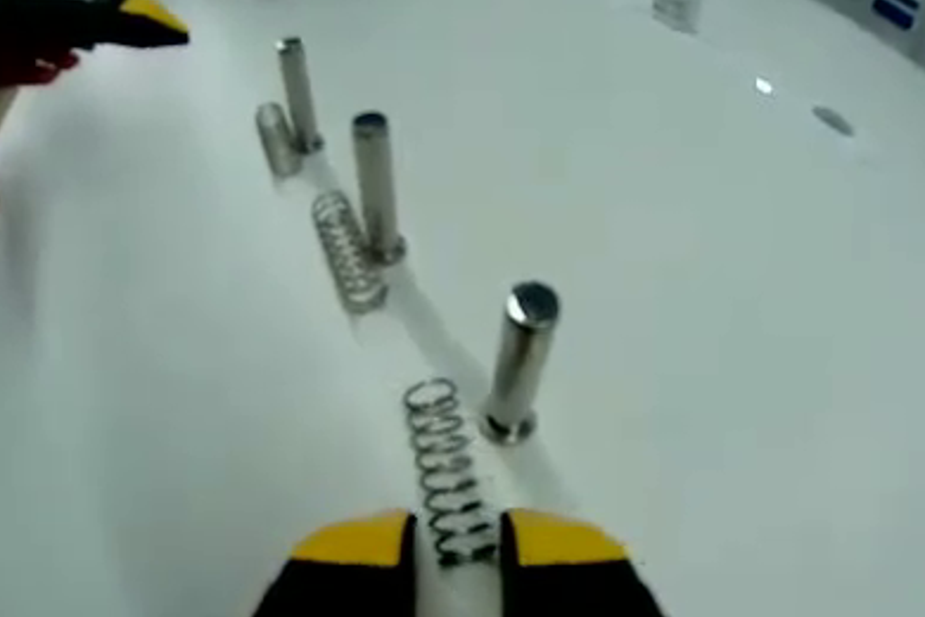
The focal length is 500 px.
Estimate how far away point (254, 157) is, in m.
0.231
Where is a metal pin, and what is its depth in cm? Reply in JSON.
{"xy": [371, 129], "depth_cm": 14.4}
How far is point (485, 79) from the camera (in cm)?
28.5
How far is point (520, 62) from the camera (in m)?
0.303
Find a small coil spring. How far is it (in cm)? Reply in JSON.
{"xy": [461, 523], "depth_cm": 12.3}
